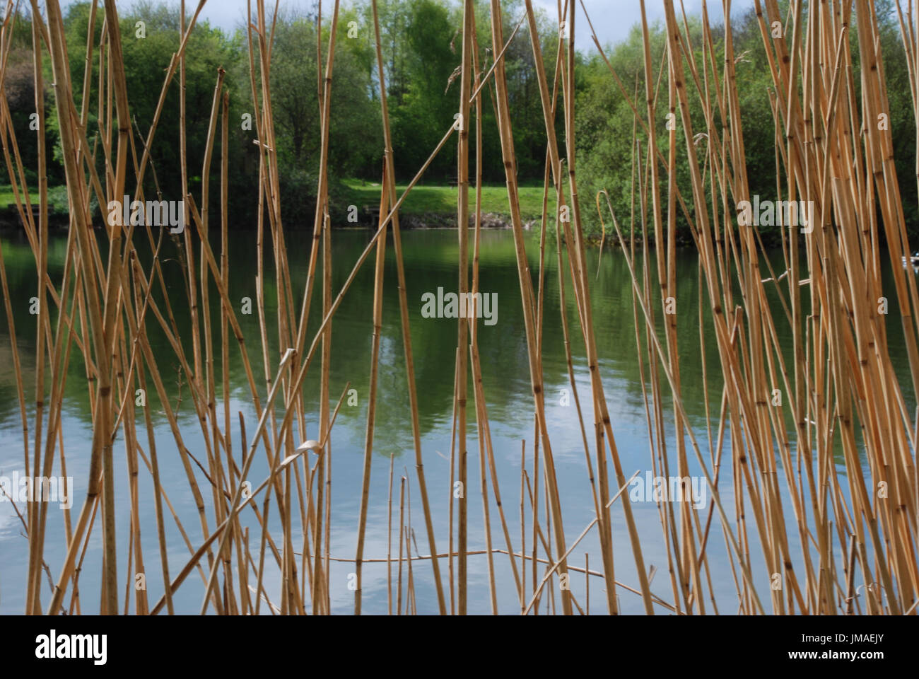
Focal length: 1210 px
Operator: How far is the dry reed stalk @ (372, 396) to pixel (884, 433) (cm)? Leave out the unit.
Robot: 100.7
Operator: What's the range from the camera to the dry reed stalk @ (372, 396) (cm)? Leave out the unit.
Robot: 232.2
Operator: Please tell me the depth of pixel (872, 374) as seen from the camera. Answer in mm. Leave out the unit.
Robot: 2400
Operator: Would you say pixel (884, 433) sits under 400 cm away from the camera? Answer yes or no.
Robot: yes
